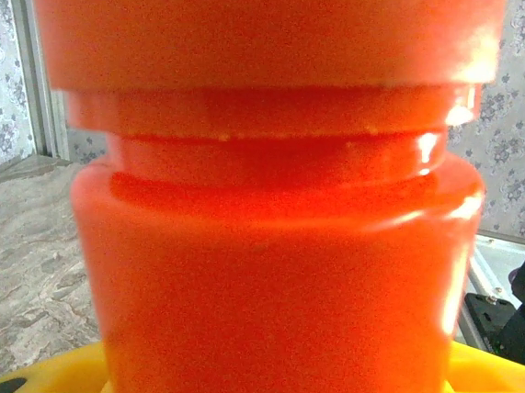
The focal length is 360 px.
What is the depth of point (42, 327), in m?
0.355
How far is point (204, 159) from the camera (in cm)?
4.8
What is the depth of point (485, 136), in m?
0.622
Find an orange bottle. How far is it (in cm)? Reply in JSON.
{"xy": [277, 210], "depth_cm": 4.6}
